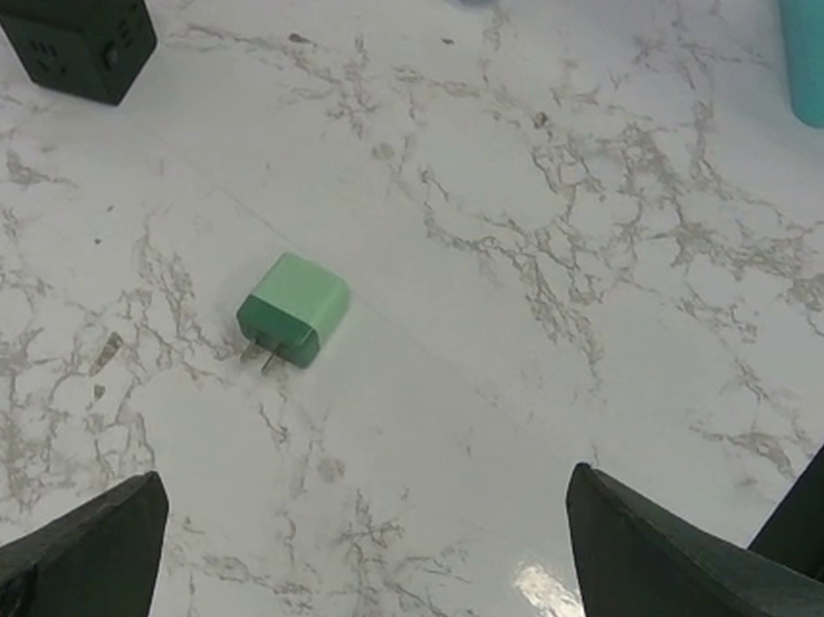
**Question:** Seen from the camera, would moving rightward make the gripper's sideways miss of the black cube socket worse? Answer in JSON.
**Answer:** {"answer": "yes"}

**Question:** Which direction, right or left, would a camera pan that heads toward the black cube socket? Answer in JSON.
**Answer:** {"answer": "left"}

